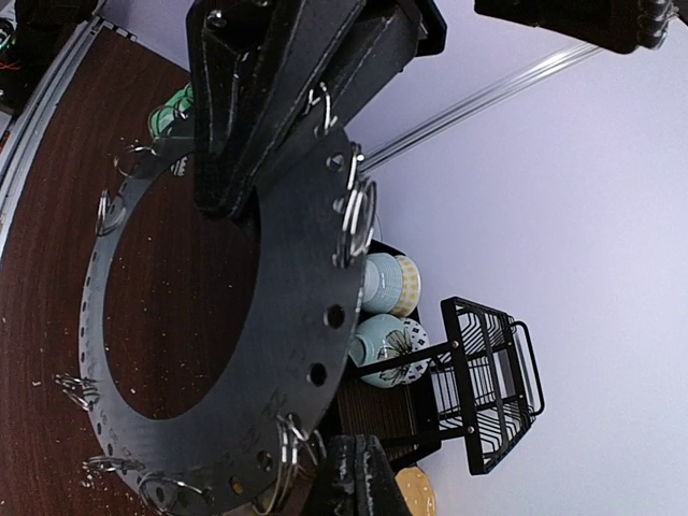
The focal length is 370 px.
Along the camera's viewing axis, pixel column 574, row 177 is 61.2 cm out.
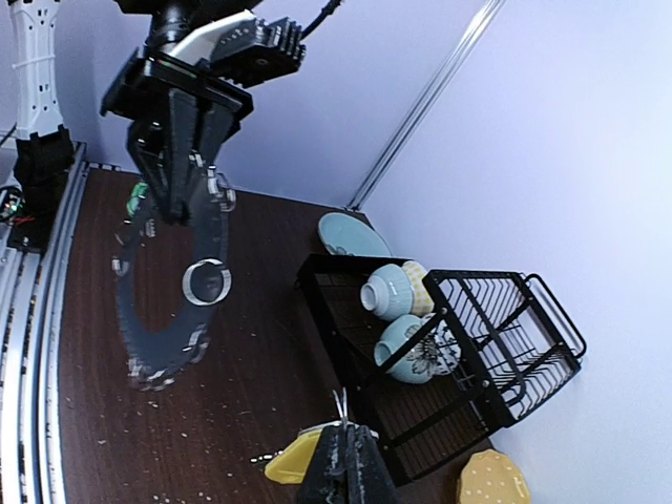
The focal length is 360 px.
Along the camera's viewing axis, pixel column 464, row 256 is 72.3 cm out.
